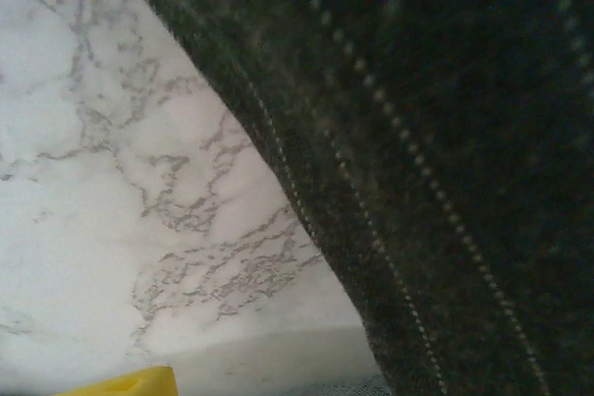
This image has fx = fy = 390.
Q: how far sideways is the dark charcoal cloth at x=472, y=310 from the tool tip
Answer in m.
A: 0.017 meters right
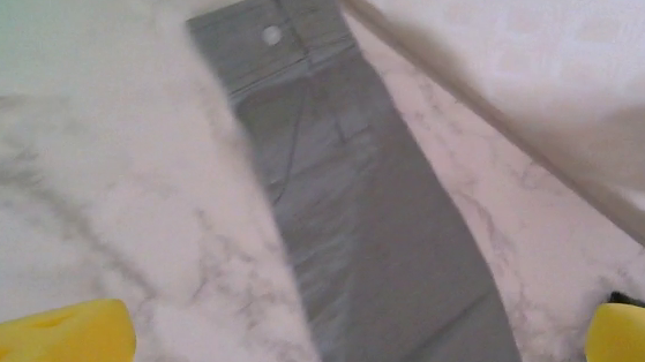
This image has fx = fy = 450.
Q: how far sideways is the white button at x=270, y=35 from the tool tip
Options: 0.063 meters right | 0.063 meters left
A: 0.063 meters left
